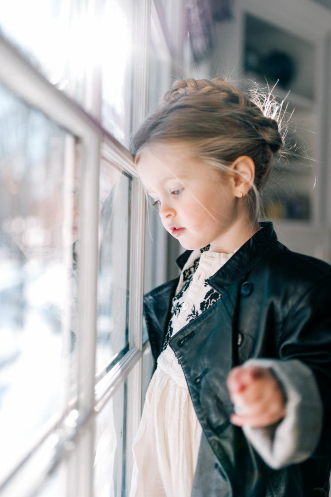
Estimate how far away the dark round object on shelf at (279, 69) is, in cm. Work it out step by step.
Endpoints: (282, 51), (282, 88)
Real size ≈ 25.4 cm
Size in pixels = 88 - 51 = 37 px
Focal length ≈ 360 px
Distance from the camera = focal length · real size / size in pixels = 360 · 25.4 / 37 = 247.1 cm
